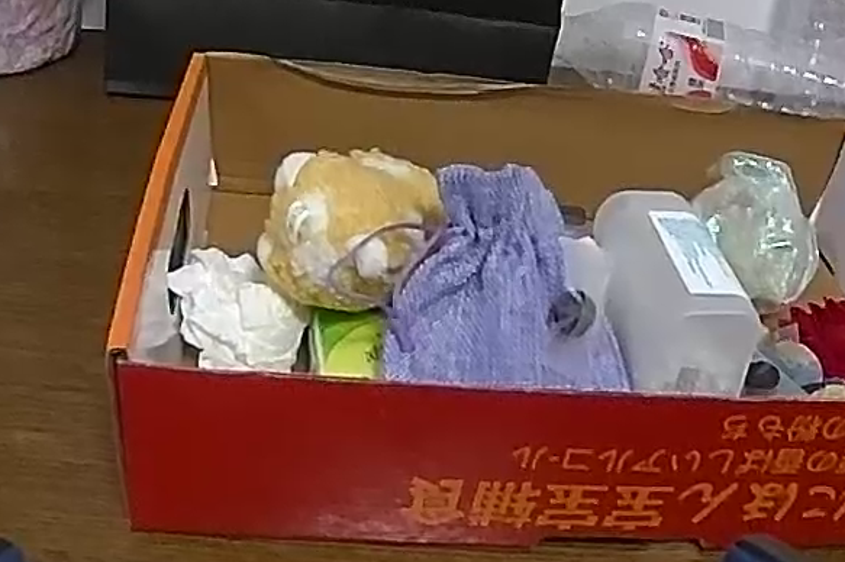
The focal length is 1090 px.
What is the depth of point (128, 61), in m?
0.601
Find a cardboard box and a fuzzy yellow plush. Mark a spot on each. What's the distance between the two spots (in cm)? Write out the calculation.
Cardboard box: pixel (221, 452), depth: about 31.5 cm
Fuzzy yellow plush: pixel (350, 223), depth: about 37.1 cm
Difference in the image plane: about 7.9 cm
Depth difference = 37.1 - 31.5 = 5.6 cm
Straight-line distance = sqrt(difference in the image plane^2 + depth difference^2) = sqrt(7.9^2 + 5.6^2) = 9.7 cm
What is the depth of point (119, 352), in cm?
30.1
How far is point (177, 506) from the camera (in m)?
0.329
